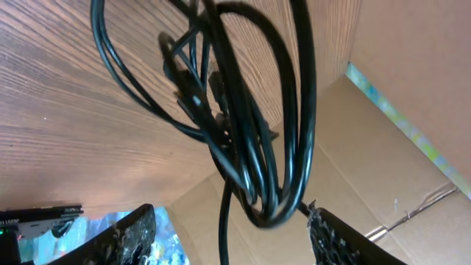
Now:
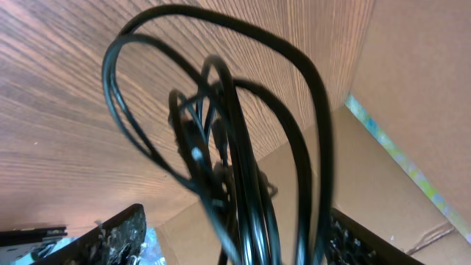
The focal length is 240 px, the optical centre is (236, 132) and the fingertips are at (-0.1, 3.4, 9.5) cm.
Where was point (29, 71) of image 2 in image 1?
[32, 43]
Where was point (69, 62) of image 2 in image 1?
[68, 32]
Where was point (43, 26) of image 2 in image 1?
out of view
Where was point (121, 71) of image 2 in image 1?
[118, 41]
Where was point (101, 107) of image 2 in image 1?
[104, 80]
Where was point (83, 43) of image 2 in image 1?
[80, 12]
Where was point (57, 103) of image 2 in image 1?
[62, 76]
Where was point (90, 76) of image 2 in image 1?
[90, 46]
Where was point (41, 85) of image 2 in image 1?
[44, 57]
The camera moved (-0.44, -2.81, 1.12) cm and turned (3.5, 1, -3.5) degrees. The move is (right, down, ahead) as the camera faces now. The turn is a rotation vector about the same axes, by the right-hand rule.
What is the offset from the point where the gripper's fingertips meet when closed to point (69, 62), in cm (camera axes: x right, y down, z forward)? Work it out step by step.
In image 1: (68, 32)
Lens distortion: small
With the camera's turn undone = (68, 32) rotated by (-3.5, -1, 3.5) degrees = (72, 38)
Parallax in y = 38 - 62 = -24 px
Pixels from centre = 38 - 132 = -94 px
Depth = (focal length × move down - pixels from centre × move ahead) / parallax = (240 × (-2.81) - (-94) × 1.12) / (-24) = (-674.4 - (-105.28)) / (-24) = -569.12 / (-24) = 23.7 cm
Right of the camera ≈ -16.7 cm
Down from the camera ≈ -7.1 cm
From the fingertips = (right, down, depth) - fingertips = (-16.7, -7.1, 23.7) - (-0.1, 3.4, 9.5) = (-16.6, -10.5, 14.2) cm
Is that point where the fingertips would close? no
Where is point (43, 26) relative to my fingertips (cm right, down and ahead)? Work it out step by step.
In image 1: out of view, so can't triangulate
Depth by eye ≈ 19.6 cm
Right of the camera ≈ -16.0 cm
Down from the camera ≈ -8.8 cm
From the fingertips = (right, down, depth) - fingertips = (-16.0, -8.8, 19.6) - (-0.1, 3.4, 9.5) = (-15.9, -12.2, 10.1) cm
Is that point where the fingertips would close? no
